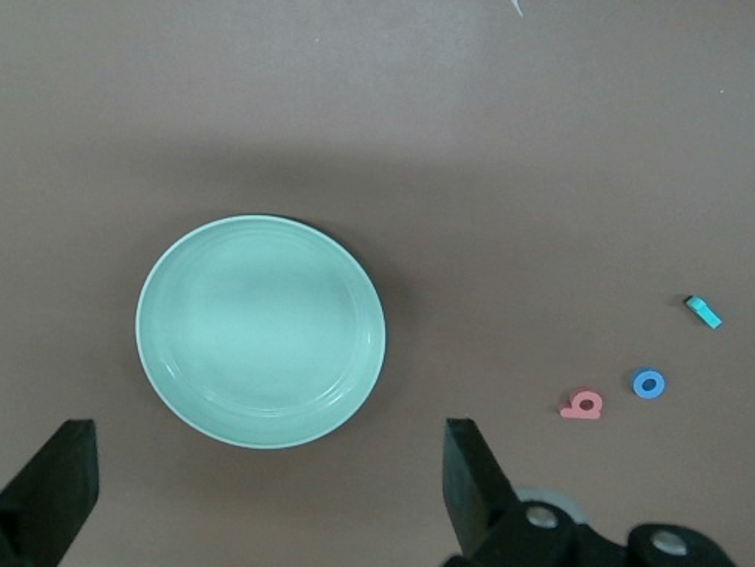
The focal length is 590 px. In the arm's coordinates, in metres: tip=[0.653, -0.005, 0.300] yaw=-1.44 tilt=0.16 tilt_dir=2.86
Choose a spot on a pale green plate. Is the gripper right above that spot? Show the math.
Pale green plate: pixel (263, 323)
Spot straight below the gripper: (321, 197)
Offset right in the image: about -0.049 m
Offset up in the image: about -0.104 m
Image right, in the arm's axes = (cos(yaw), sin(yaw)) = (cos(-1.44), sin(-1.44)) = (0.130, -0.991)
Image up, in the arm's axes = (-sin(yaw), cos(yaw)) = (0.991, 0.130)
Move = offset right * image right + offset up * image up = -0.049 * (0.130, -0.991) + (-0.104) * (0.991, 0.130) = (-0.109, 0.035) m
Goal = tip + move = (0.653, -0.005) + (-0.109, 0.035) = (0.544, 0.030) m
Distance to move = sqrt((-0.109)^2 + 0.035^2) = 0.114 m
Lined up (within 0.02 m)? 0.114 >= 0.02, so no
